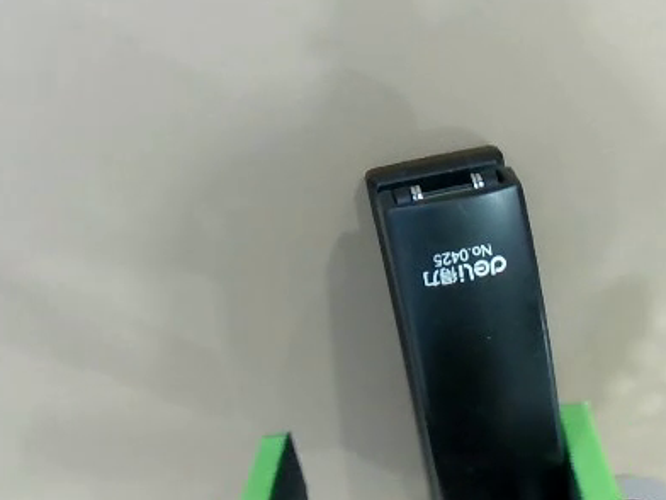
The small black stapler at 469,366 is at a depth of 11.5 centimetres.
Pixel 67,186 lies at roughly 14.9 centimetres from the camera.
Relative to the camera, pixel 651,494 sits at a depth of 10.0 centimetres.
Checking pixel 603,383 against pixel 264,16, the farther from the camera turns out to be pixel 603,383.
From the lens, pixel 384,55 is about 13.7 centimetres away.
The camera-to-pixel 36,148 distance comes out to 14.5 centimetres.
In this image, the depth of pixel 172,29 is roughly 13.6 centimetres.
